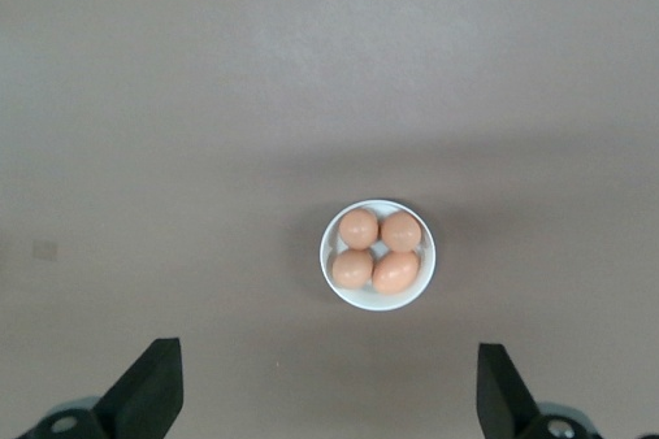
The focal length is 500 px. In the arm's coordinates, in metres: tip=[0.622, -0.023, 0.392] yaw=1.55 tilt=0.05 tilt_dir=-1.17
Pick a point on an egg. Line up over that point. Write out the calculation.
Egg: pixel (397, 270)
Spot straight below the gripper: (370, 175)
Offset right in the picture ≈ 0.028 m
Offset up in the picture ≈ -0.091 m
Picture right, in the arm's axes = (cos(yaw), sin(yaw)) = (cos(1.55), sin(1.55)) = (0.021, 1.000)
Picture up, in the arm's axes = (-sin(yaw), cos(yaw)) = (-1.000, 0.021)
Move = offset right × picture right + offset up × picture up = 0.028 × (0.021, 1.000) + (-0.091) × (-1.000, 0.021) = (0.092, 0.026) m
Goal = tip + move = (0.622, -0.023) + (0.092, 0.026) = (0.714, 0.003) m
Distance to move = √(0.092² + 0.026²) = 0.096 m
Already lined up (within 0.02 m)? 0.096 ≥ 0.02, so no
